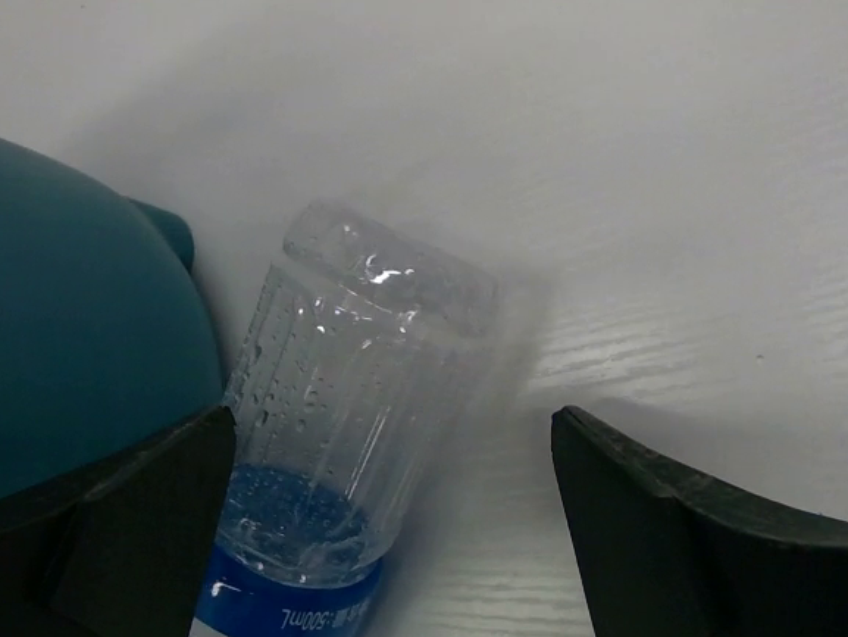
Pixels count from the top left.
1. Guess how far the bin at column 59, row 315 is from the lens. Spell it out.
One hundred sixty-three millimetres
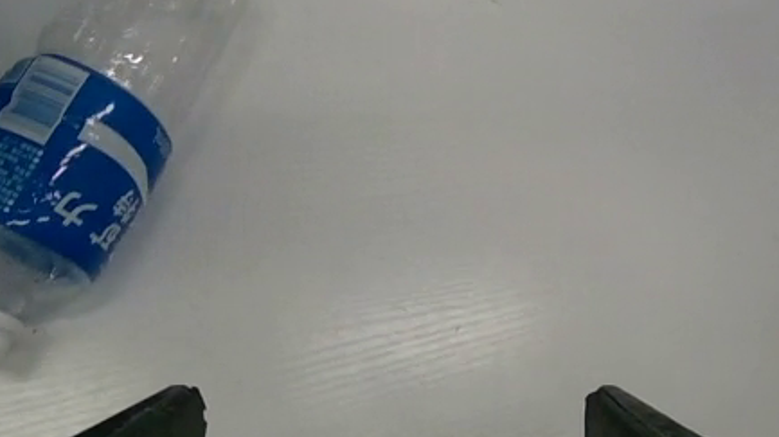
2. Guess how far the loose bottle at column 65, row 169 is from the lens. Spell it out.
Two hundred forty-nine millimetres
